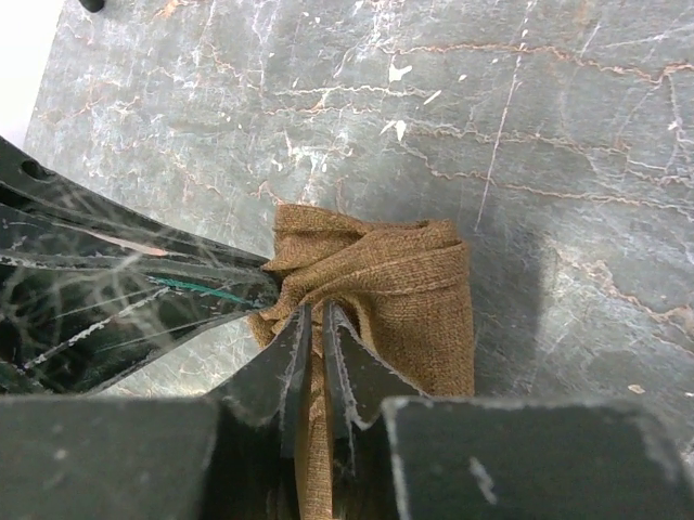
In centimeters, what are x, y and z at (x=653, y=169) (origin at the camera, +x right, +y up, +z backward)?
(8.6, 2.6, -13.7)

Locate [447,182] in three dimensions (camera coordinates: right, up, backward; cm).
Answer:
(3.7, 2.9, -17.7)

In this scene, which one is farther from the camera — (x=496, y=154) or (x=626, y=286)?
(x=496, y=154)

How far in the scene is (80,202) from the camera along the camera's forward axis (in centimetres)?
13.3

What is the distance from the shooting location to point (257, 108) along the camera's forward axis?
10.08 inches

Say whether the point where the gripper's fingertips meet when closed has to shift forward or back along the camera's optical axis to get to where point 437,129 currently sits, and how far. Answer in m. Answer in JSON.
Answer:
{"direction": "forward", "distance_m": 0.034}

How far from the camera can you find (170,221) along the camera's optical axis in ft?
0.997

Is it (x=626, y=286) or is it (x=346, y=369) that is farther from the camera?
(x=626, y=286)

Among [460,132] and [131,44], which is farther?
[131,44]

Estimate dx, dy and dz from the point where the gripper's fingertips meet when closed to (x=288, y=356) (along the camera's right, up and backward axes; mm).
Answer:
(-3, -3, 50)

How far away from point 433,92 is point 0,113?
24.77 inches

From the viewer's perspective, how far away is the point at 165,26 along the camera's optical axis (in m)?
0.337

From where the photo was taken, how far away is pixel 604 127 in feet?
0.478

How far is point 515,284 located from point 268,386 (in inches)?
4.06

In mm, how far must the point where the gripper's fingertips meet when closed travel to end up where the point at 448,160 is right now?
78

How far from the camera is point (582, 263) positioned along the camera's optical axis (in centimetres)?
14.5

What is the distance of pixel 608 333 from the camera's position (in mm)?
139

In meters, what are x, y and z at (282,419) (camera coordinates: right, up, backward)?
(-0.010, -0.024, -0.070)

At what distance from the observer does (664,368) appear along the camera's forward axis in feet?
0.426

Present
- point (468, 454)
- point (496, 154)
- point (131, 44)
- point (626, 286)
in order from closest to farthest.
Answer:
point (468, 454) → point (626, 286) → point (496, 154) → point (131, 44)

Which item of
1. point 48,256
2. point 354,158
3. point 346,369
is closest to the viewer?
point 346,369

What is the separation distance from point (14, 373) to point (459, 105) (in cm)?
17.2

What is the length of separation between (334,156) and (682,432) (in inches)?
6.27

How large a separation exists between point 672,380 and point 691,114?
2.86 inches

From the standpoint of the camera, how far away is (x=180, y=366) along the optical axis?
27.9cm

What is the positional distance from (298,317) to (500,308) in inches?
2.82

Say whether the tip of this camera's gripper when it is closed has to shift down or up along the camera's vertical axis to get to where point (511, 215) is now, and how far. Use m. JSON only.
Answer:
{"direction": "up", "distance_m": 0.032}
